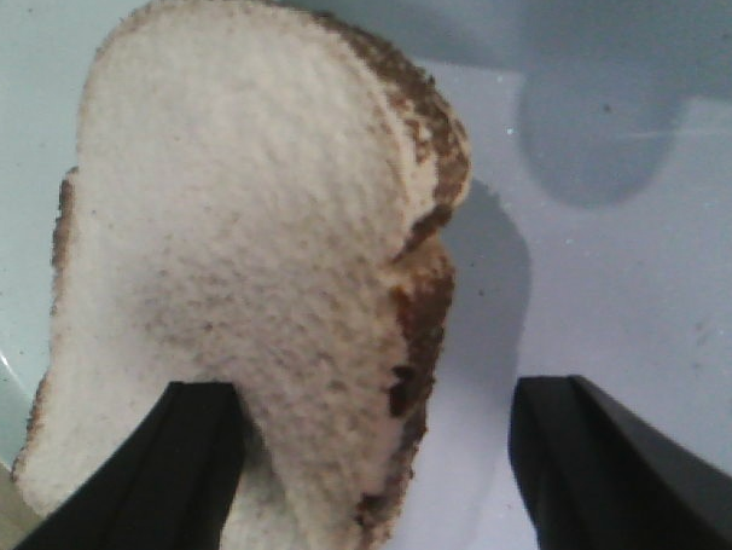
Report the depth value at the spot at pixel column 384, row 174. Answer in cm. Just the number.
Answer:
9.7
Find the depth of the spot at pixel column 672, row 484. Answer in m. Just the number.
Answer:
0.077
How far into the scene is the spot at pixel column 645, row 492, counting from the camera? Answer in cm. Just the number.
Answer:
8.1
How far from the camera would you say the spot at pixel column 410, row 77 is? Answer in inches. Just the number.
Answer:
4.0
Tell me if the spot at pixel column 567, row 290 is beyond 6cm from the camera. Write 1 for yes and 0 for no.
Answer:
1
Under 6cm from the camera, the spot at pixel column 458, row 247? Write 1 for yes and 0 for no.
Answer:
0
